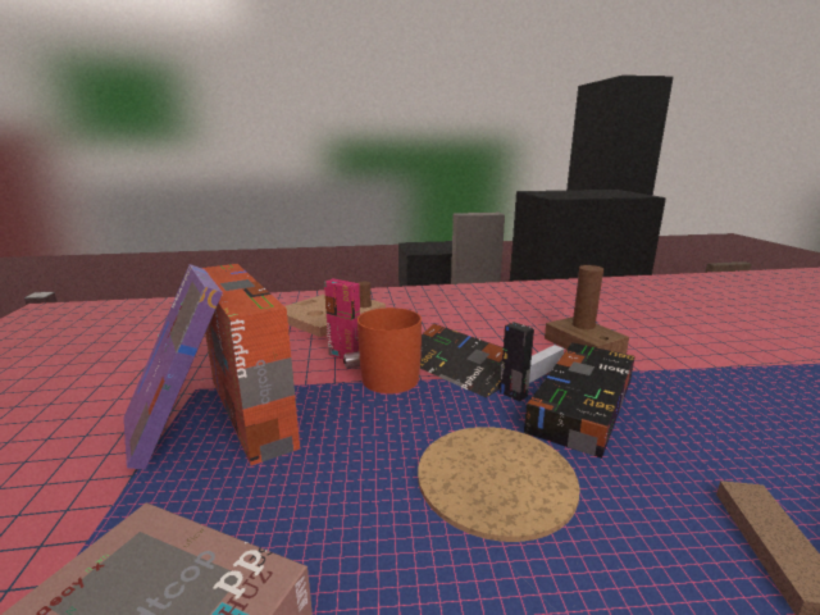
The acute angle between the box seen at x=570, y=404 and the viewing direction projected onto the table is 32 deg.
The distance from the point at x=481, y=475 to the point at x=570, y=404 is 8.9 centimetres.
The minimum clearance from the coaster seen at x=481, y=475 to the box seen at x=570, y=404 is 0.6 centimetres.
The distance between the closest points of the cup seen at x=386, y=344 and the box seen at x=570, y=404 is 10.3 centimetres.
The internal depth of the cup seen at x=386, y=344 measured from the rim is 5.6 centimetres.
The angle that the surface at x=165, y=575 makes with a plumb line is 90 deg.
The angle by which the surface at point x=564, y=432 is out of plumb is 0 deg.
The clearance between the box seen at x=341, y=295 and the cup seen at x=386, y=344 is 2.4 centimetres.
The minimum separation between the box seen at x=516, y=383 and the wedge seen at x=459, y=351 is 0.4 centimetres.
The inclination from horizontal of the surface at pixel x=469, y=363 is 20 deg.
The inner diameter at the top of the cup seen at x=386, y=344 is 5.3 centimetres.
